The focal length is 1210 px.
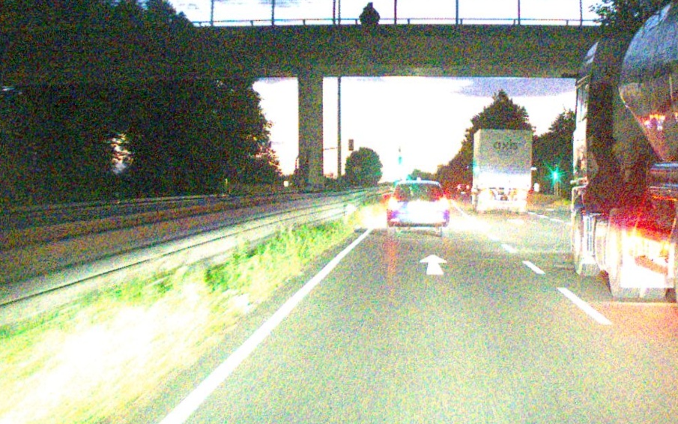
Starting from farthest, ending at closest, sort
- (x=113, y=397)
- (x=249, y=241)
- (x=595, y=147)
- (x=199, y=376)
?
(x=595, y=147)
(x=249, y=241)
(x=199, y=376)
(x=113, y=397)

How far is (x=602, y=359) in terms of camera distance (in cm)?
1005

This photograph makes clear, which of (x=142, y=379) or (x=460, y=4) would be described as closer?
(x=142, y=379)

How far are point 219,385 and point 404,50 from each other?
92.8ft

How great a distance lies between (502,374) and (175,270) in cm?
353

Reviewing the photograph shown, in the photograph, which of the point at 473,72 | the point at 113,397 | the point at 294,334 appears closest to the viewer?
the point at 113,397

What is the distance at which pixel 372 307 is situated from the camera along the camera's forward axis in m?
14.1

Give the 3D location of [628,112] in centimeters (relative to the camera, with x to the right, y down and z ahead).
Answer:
(432, -141, 1774)

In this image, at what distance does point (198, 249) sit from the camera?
45.4ft

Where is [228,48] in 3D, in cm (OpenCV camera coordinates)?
(-328, -470, 3667)

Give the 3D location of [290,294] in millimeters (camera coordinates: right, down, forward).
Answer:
(-601, 983, 15370)

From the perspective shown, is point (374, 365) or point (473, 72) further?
point (473, 72)

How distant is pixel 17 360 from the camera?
682cm

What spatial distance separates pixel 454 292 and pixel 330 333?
14.4 feet

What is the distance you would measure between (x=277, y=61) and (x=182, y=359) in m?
27.9

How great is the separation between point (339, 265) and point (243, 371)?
11.2 metres

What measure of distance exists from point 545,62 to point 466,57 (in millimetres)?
2390

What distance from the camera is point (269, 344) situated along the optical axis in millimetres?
10887

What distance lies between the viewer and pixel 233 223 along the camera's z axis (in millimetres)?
16301

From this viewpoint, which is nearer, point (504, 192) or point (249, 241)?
point (249, 241)

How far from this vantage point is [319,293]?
15.5 meters

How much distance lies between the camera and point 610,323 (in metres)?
12.5

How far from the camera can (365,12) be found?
36.1m
